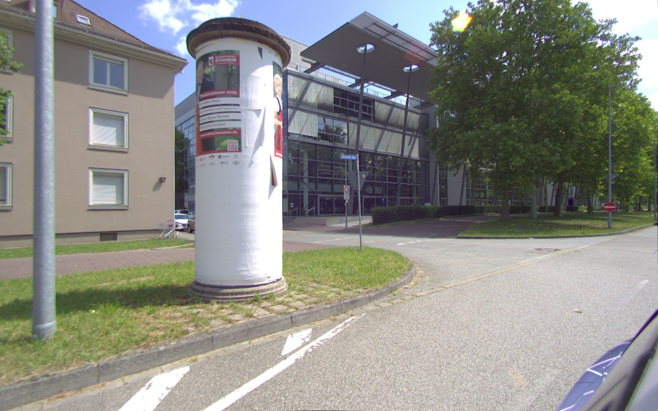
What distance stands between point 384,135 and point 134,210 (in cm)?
3681

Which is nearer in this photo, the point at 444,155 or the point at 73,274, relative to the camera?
the point at 73,274

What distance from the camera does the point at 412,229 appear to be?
23.8 meters

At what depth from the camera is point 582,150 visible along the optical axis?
23300mm

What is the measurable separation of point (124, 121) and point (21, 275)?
41.9ft

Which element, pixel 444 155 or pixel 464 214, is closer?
pixel 444 155

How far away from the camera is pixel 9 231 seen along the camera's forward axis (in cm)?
1536

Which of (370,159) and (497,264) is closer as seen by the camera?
(497,264)

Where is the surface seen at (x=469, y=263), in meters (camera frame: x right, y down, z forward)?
(3.89, 1.59, 9.14)

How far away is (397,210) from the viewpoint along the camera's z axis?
102 ft

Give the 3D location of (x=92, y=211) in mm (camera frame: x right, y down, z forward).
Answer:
(-11874, 480, 17370)

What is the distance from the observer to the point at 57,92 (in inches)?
139

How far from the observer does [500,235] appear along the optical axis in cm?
1766

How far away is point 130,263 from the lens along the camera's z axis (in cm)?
951

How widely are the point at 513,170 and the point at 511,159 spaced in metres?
2.10

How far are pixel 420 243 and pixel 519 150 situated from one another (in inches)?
440

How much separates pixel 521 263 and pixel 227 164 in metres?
7.74

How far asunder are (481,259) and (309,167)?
5423 centimetres

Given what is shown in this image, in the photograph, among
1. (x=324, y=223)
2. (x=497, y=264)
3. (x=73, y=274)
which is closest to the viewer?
(x=73, y=274)

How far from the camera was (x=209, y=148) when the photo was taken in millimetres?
5029

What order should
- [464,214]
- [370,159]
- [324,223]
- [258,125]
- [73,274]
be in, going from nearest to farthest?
[258,125], [73,274], [324,223], [464,214], [370,159]

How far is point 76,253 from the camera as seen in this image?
11.6m

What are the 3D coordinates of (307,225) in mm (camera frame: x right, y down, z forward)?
(-1644, 2261, 32866)
